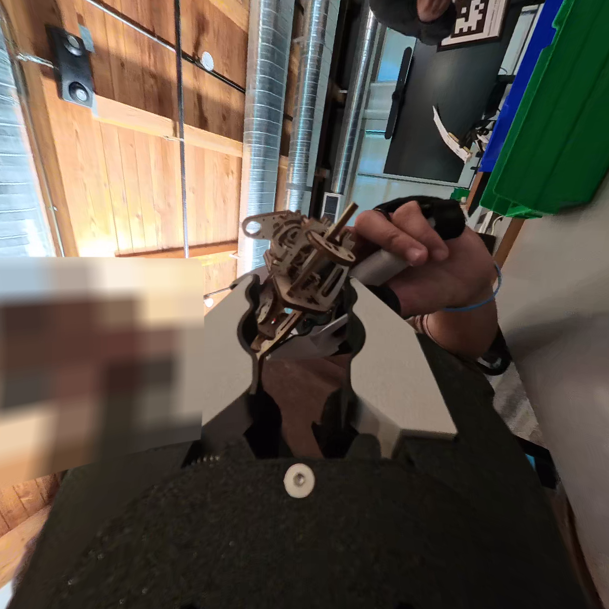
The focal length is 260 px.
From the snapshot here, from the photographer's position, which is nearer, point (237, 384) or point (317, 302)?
point (237, 384)

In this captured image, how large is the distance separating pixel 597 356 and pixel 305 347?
238mm

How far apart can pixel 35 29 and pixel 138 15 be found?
1137 millimetres

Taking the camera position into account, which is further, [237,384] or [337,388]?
[337,388]

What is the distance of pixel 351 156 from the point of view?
176.62 inches

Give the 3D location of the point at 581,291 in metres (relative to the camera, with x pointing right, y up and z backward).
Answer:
(0.281, 0.014, -0.259)

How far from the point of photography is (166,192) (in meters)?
2.68

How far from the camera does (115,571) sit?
3.9 centimetres

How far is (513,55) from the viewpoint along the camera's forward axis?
3521mm

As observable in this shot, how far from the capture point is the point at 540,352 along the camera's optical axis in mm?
293

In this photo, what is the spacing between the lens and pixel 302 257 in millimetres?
138

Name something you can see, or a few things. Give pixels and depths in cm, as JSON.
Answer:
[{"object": "green bin", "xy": [560, 132], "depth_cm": 30.0}, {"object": "wooden model", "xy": [306, 263], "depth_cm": 13.3}]

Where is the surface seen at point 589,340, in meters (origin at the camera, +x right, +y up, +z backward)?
(0.246, -0.031, -0.221)

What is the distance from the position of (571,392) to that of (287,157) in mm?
4312

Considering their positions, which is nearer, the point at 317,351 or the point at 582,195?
the point at 317,351

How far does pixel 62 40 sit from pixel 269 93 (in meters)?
1.84

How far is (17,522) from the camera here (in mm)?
2218

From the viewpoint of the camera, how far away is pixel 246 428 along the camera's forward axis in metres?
0.08
